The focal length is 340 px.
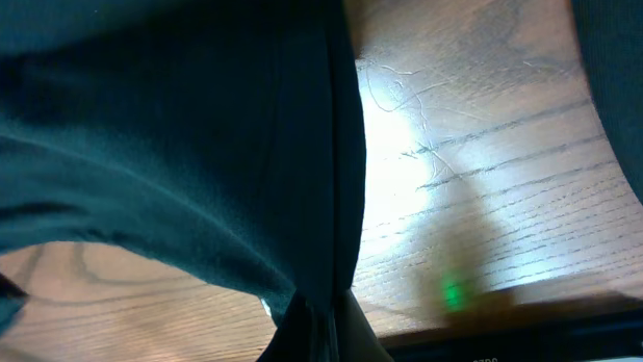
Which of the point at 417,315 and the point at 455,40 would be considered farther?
the point at 417,315

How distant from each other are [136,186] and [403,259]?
17.5cm

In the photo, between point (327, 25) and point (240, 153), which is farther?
point (240, 153)

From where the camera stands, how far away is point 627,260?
18.5 centimetres

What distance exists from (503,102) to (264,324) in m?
0.24

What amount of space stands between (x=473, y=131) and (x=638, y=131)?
64mm

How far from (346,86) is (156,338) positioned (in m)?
0.31

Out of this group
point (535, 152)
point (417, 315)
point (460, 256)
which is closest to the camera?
point (535, 152)

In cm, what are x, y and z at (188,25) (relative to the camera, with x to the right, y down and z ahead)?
(-5.9, -7.0, 15.0)

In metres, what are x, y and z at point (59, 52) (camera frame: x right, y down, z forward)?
(-0.133, -0.066, 0.170)

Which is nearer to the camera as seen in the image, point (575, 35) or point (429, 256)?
point (575, 35)

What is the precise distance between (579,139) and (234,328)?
0.28 meters

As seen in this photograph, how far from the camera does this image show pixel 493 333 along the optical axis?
0.784ft

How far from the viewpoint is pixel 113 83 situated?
17.3 centimetres

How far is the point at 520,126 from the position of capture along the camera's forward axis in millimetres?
153

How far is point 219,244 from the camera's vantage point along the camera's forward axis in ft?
0.75

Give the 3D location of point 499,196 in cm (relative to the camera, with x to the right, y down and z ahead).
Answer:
(9.3, 0.8, 17.6)

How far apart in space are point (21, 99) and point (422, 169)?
0.22 metres

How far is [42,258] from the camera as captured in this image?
0.28 m

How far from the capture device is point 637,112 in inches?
5.42

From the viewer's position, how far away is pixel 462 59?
5.58 inches

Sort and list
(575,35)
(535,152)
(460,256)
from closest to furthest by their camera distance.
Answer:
(575,35) → (535,152) → (460,256)

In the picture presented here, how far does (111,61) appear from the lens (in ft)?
0.55
